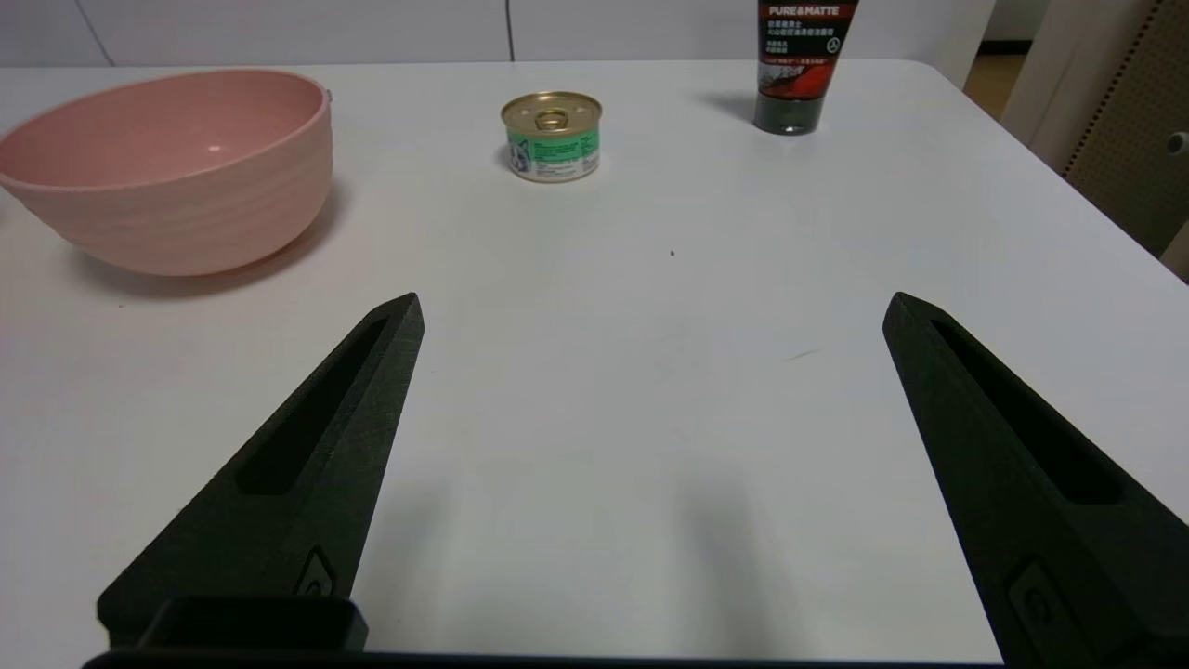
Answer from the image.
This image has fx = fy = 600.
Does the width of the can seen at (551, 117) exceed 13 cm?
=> No
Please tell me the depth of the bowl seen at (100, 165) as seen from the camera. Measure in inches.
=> Roughly 13.0 in
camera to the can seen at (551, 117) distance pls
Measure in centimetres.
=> Roughly 38.9 cm
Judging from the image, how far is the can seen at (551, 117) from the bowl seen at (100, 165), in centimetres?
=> Roughly 25.7 cm
